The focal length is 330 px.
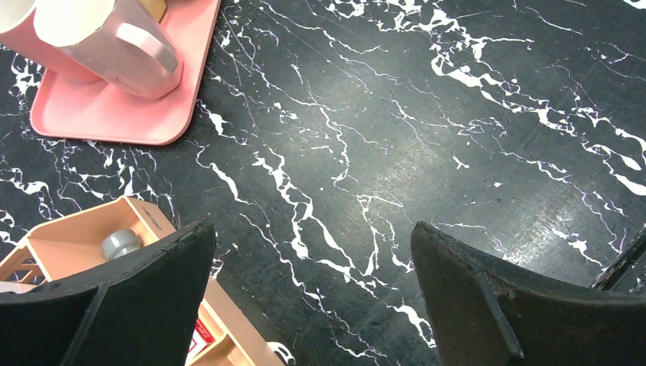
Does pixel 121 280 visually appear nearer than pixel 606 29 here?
Yes

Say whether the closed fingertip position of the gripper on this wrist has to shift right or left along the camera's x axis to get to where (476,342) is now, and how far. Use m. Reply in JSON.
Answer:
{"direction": "right", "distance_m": 0.046}

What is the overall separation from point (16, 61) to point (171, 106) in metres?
0.27

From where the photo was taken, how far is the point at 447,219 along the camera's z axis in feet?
0.91

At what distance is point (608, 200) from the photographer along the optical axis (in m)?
0.26

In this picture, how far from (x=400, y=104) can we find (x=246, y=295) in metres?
0.23

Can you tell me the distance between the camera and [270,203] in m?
0.32

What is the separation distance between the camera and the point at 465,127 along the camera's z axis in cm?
29.2

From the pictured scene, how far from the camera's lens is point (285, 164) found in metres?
0.32

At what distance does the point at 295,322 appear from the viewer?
284mm

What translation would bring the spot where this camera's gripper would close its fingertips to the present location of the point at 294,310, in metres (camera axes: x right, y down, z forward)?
(-0.017, 0.091, 0.138)

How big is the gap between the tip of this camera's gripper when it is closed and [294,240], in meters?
0.16

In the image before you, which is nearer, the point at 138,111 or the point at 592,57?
the point at 592,57

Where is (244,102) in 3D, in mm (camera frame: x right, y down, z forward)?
(-76, -88, 349)

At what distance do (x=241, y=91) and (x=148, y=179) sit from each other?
13.8 centimetres

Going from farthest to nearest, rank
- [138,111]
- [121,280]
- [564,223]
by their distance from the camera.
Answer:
[138,111]
[564,223]
[121,280]

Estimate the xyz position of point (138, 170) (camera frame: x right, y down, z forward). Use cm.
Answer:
(-19.5, -1.7, 35.8)

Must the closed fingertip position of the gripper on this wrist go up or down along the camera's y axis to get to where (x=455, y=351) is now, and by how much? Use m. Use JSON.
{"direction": "down", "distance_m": 0.034}

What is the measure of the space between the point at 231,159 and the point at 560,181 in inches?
11.63

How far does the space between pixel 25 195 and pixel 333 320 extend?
38.7 centimetres

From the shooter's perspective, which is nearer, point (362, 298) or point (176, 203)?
point (362, 298)

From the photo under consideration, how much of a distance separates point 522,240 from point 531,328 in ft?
0.75

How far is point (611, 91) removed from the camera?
0.897ft

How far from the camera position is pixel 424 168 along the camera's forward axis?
0.957ft

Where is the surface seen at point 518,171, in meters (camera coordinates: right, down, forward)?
(0.169, -0.013, 0.274)

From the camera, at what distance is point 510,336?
74mm

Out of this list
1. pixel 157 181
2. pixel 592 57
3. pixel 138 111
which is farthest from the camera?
pixel 138 111
